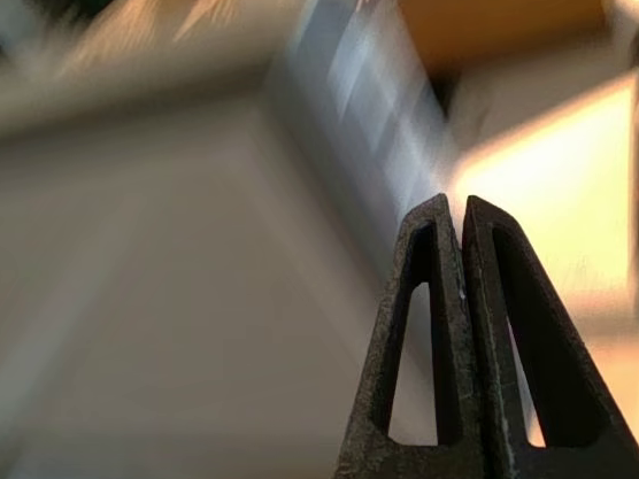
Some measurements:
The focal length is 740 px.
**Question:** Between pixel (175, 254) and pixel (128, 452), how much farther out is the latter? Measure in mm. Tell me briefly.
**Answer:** Roughly 229 mm.

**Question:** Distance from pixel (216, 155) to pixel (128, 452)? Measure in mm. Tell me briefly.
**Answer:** I get 388 mm.

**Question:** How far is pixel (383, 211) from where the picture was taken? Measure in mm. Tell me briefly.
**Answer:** It's roughly 392 mm from the lens.

